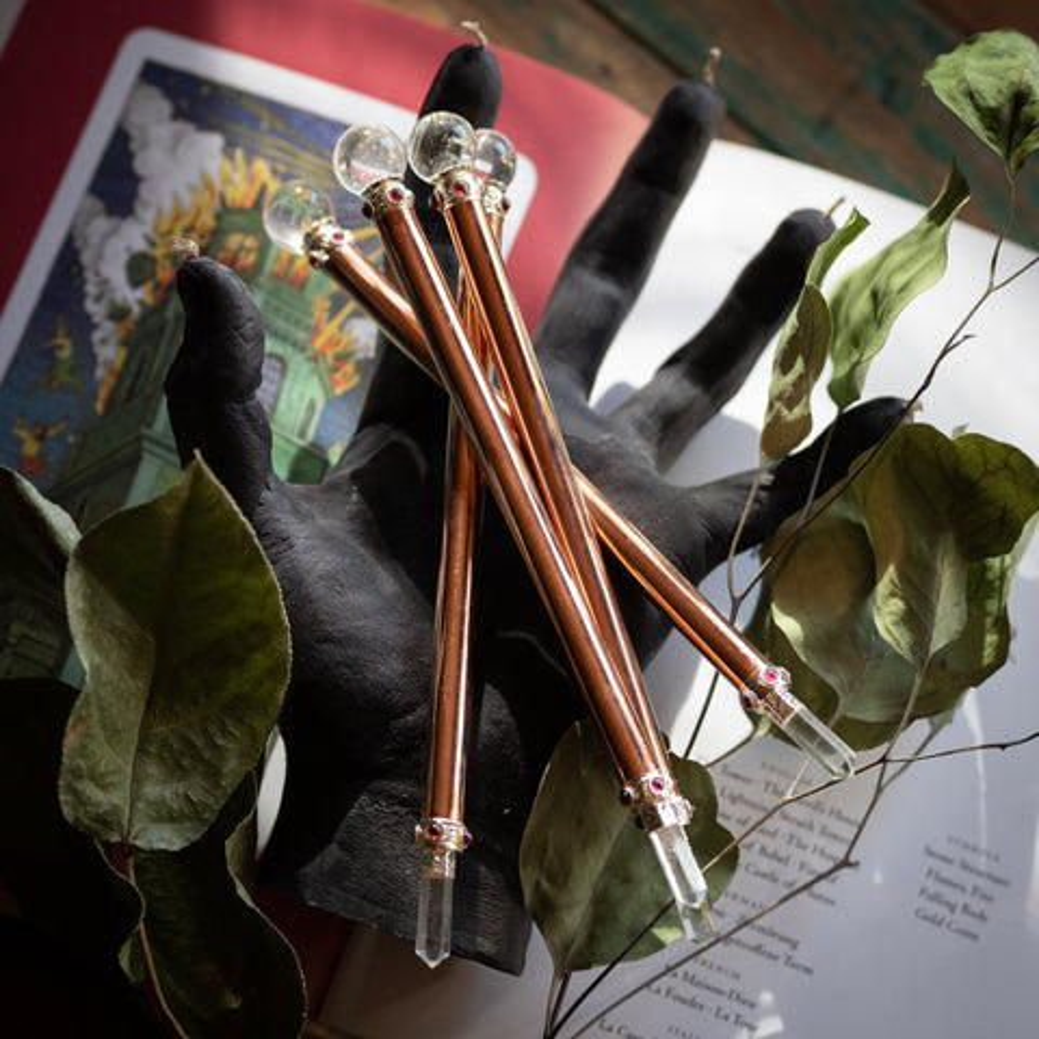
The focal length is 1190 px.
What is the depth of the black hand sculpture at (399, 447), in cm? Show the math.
Endpoints: (486, 46), (486, 964)
Actual size ≈ 31.8 cm
Size in the image = 964 - 46 = 918 px
Distance = focal length × actual size / size in the image = 1190 × 31.8 / 918 = 41.2 cm
